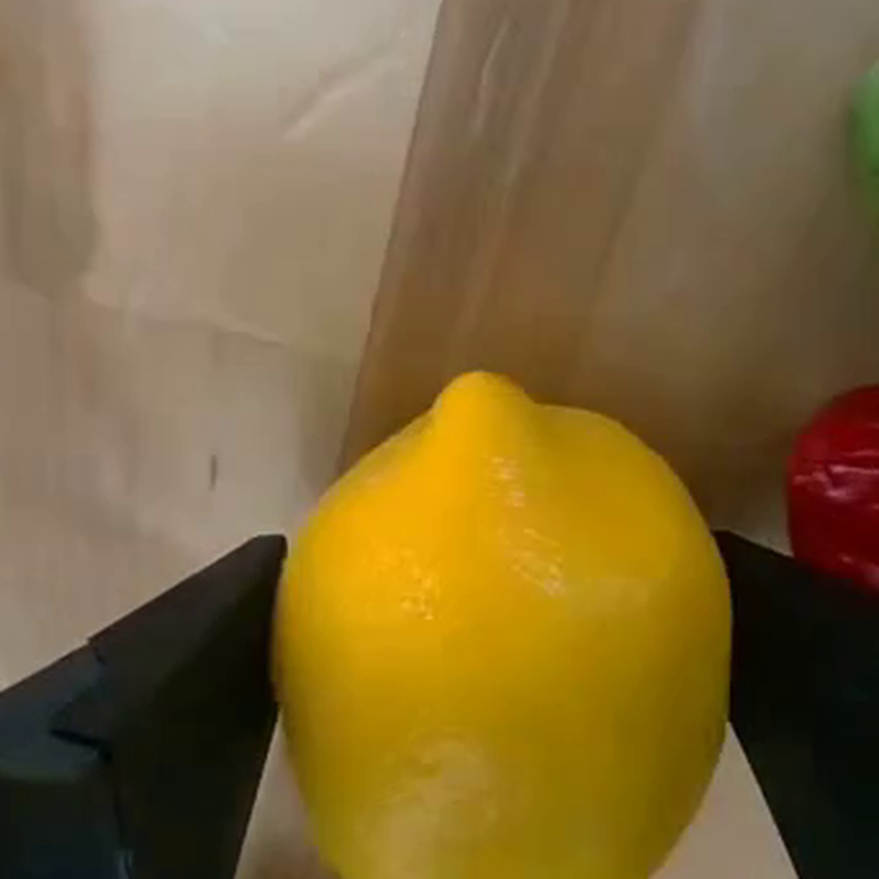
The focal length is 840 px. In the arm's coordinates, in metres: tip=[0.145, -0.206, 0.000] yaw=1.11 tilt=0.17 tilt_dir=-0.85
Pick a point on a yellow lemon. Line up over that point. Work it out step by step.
Yellow lemon: pixel (502, 636)
Where the gripper would land: (484, 577)
Offset right in the image ≈ 0.001 m
Offset up in the image ≈ 0.018 m, after correcting for the viewing angle (in raw pixels, the point is below the landing spot)
Image right, in the arm's axes = (cos(yaw), sin(yaw)) = (cos(1.11), sin(1.11)) = (0.445, 0.896)
Image up, in the arm's axes = (-sin(yaw), cos(yaw)) = (-0.896, 0.445)
Move = offset right · image right + offset up · image up = 0.001 · (0.445, 0.896) + 0.018 · (-0.896, 0.445) = (-0.016, 0.009) m
Goal = tip + move = (0.145, -0.206) + (-0.016, 0.009) = (0.129, -0.197) m
Length of the move = √((-0.016)² + 0.009²) = 0.018 m
Lined up before moving (within 0.02 m)? 0.018 < 0.02, so yes
